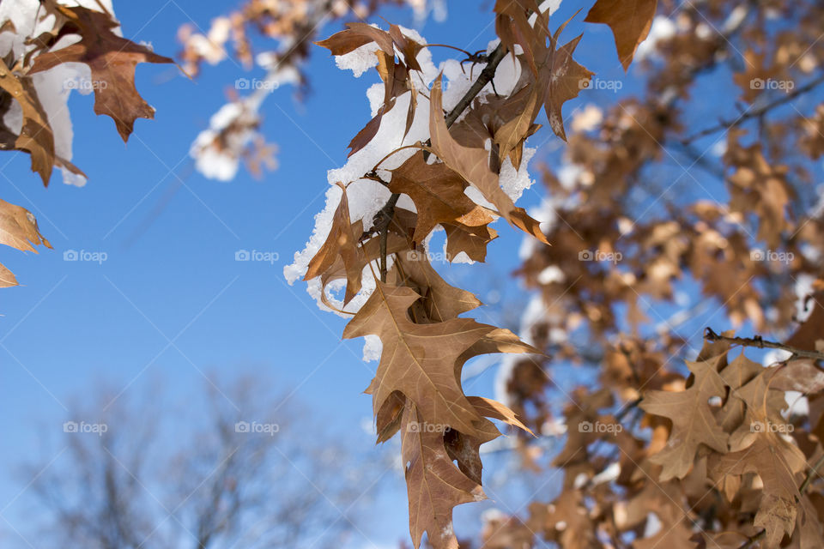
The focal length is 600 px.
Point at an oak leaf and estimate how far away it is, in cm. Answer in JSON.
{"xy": [475, 168], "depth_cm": 33.5}
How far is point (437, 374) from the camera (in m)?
0.380
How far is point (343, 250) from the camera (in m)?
0.407
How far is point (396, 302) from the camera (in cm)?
39.4
